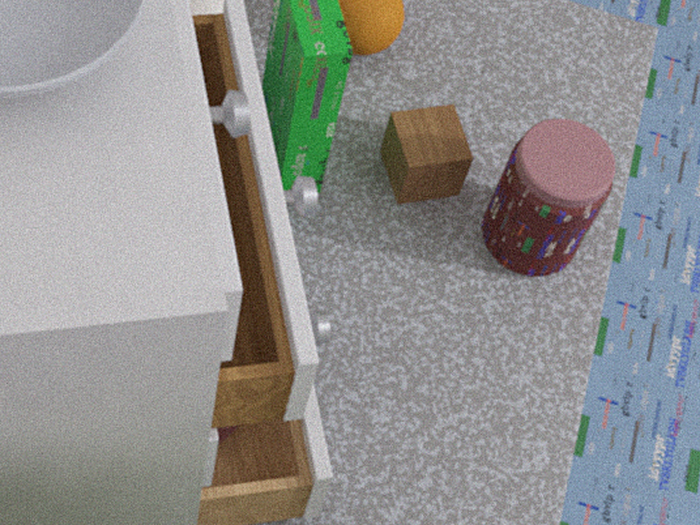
In this picture, how far from the camera is the surface at column 524, row 217? No need to be exact. Say it as you would aloud. Answer: One thousand one hundred millimetres
What distance is the jar located at column 547, row 197 from the camera at? No need to be exact. Say it as you would aloud. Answer: One thousand seventy-one millimetres
What's the range from the camera to the box located at column 304, row 71? No need to be exact. Say it as you would aloud. Answer: One thousand twenty-three millimetres
Does the block located at column 426, row 153 or the surface at column 316, row 486 sit farther from the camera? Answer: The block located at column 426, row 153
Please identify which of the surface at column 432, row 94 and the surface at column 235, row 500 is nearest the camera. Answer: The surface at column 235, row 500
Can you tell how far the surface at column 195, row 217 is from the camera? No need to be exact. Say it as you would aloud. Answer: Six hundred eighty-one millimetres
Range to the surface at column 47, row 165? No need to be exact. Say it as you would aloud. Answer: Six hundred eighty-four millimetres
